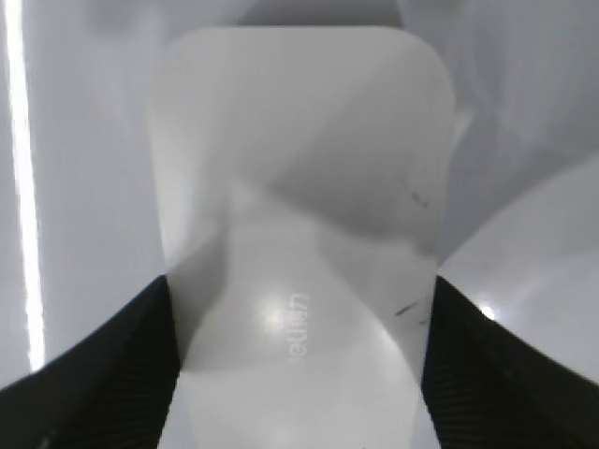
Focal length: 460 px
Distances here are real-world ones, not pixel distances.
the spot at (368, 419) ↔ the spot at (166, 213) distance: 3.0 inches
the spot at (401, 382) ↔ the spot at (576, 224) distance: 2.5 inches
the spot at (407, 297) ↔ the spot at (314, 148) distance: 1.6 inches
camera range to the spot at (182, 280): 4.3 inches
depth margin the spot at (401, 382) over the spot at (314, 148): 0.9 inches
